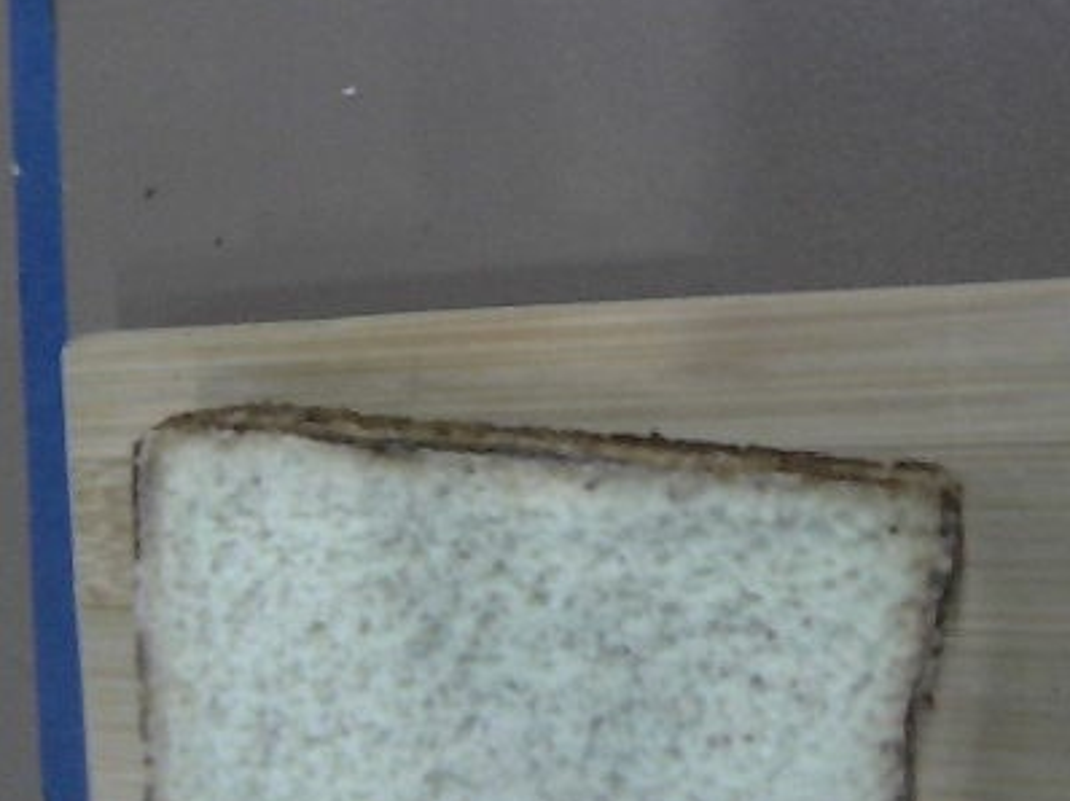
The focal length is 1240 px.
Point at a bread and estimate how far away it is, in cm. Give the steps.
Location: (490, 692)
Edges: (143, 686), (923, 686)
Size in pixels = 923 - 143 = 780 px
Real size ~ 10.2 cm
Depth = focal length * real size / size in pixels = 1240 * 10.2 / 780 = 16.2 cm
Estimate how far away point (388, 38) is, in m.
0.192
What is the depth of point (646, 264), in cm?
18.1
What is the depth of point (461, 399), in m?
0.173
